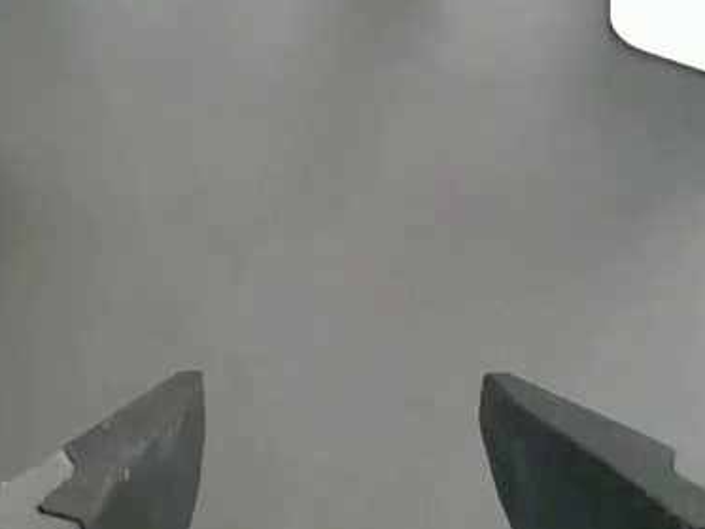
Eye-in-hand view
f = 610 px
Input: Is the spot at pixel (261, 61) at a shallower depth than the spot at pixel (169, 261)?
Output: nope
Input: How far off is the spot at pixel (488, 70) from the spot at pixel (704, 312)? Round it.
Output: 19cm
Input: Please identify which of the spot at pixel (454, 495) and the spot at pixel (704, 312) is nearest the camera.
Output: the spot at pixel (454, 495)
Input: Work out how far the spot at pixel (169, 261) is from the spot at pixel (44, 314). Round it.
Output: 6cm
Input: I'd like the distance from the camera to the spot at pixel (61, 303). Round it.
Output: 25cm
